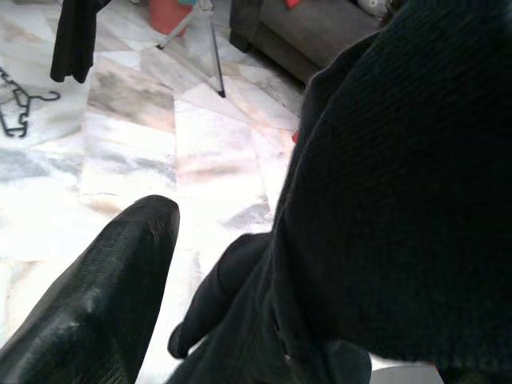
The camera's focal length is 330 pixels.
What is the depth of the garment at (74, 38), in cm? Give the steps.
Actual size ≈ 10.0 cm
Endpoints: (57, 35), (93, 43)
Size in pixels = √((93 − 57)² + (43 − 35)²) = 37 px
Depth = focal length × actual size / size in pixels = 330 × 10.0 / 37 = 89.2 cm
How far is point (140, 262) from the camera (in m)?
0.066
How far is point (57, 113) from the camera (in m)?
1.020
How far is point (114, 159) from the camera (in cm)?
98.8
